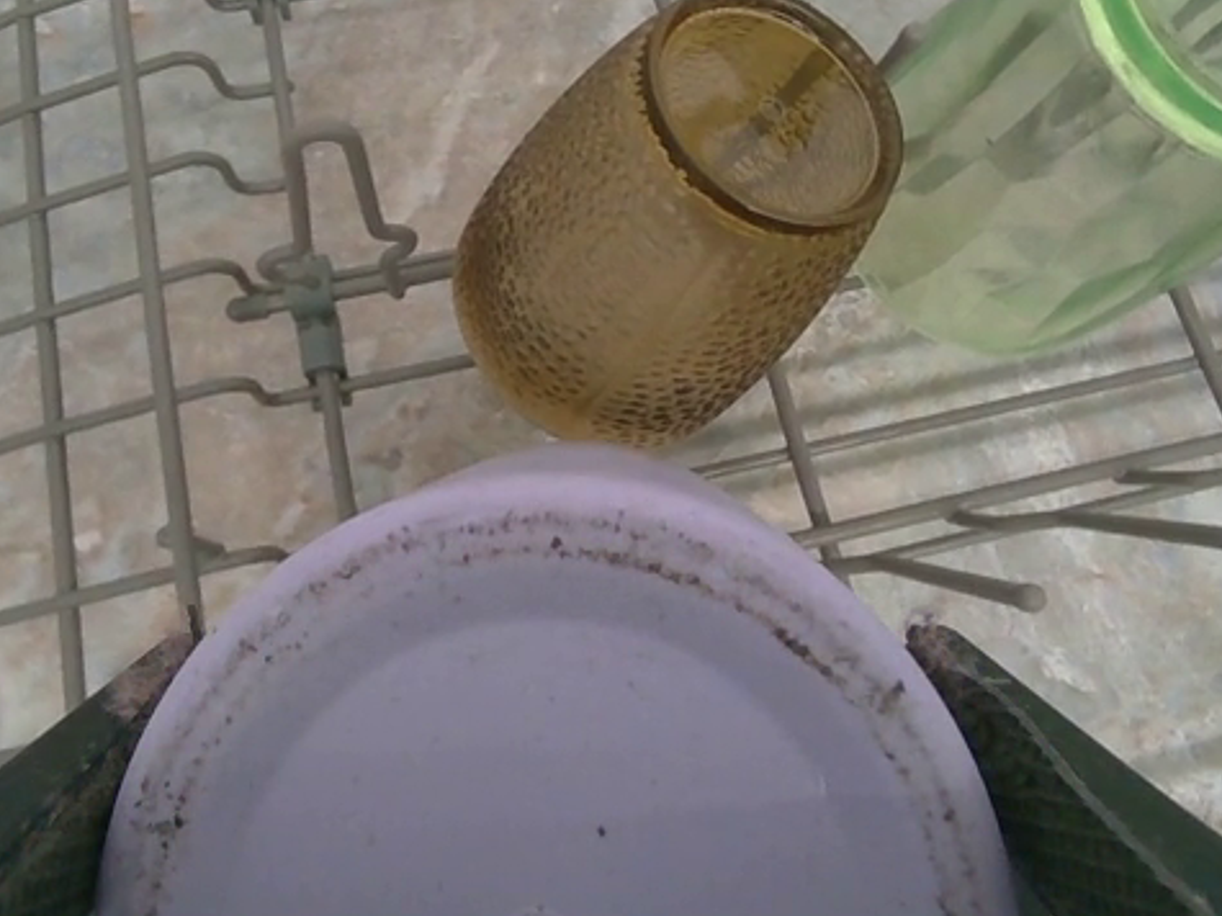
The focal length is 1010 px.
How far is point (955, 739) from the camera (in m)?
0.076
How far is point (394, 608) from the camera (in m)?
0.072
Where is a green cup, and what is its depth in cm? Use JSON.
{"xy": [1125, 96], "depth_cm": 16.8}
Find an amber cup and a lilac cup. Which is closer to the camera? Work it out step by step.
Amber cup: pixel (623, 276), depth ≈ 17.5 cm
Lilac cup: pixel (546, 747), depth ≈ 7.3 cm
Depths: 7.3 < 17.5
Answer: lilac cup
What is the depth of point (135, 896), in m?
0.073
